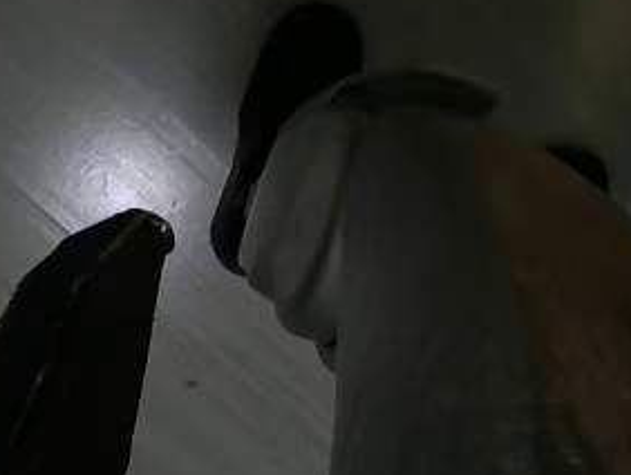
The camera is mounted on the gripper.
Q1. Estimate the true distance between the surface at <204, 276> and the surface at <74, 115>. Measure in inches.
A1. 6 inches.

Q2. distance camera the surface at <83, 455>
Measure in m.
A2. 0.08 meters.

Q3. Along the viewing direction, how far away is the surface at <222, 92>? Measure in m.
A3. 0.62 meters.

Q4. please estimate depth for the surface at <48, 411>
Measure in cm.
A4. 8 centimeters.

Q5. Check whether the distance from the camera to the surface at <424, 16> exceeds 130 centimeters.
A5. Nope.

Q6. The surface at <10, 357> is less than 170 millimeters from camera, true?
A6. Yep.

